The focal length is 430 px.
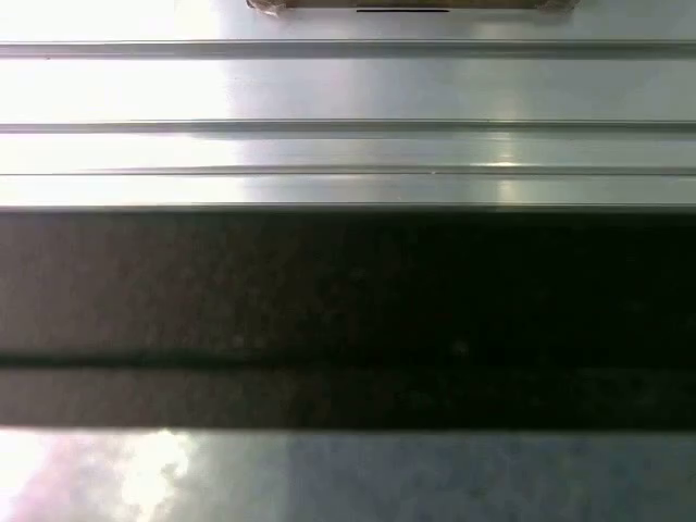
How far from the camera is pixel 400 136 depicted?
0.205 meters

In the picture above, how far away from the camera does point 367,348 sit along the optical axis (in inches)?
8.05

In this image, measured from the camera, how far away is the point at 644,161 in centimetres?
20.5

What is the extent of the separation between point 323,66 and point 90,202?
12.9 centimetres

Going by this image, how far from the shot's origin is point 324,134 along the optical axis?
20.5cm

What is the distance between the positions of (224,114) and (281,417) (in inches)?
5.70

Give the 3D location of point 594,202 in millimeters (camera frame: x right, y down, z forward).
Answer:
(118, -30, 203)

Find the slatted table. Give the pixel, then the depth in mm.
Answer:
[348, 88], 205 mm

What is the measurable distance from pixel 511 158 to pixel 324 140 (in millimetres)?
89

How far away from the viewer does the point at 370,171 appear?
205 mm

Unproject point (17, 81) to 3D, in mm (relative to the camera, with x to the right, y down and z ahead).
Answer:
(-158, -89, 206)

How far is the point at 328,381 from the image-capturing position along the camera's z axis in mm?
204

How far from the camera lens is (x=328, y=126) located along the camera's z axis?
20.5 centimetres

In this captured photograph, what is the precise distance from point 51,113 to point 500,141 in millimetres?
216

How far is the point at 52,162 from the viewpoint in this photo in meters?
0.206
